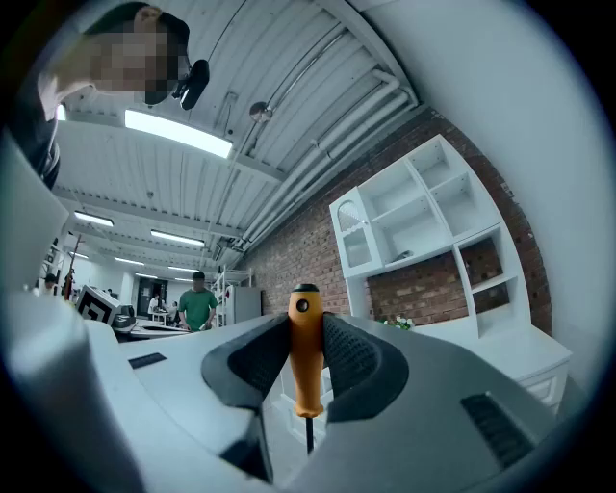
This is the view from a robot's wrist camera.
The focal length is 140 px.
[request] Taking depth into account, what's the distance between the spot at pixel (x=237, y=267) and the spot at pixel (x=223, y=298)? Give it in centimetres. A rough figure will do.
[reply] 191 cm
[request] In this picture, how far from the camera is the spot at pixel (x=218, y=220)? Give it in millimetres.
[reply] 2777 mm
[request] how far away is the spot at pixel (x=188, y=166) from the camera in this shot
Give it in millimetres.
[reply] 1537 mm
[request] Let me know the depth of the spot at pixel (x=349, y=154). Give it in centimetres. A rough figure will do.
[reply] 140 cm
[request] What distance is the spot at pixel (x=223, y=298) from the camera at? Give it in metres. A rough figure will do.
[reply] 2.45 m
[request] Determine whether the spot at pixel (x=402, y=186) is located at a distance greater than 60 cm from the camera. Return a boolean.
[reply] True
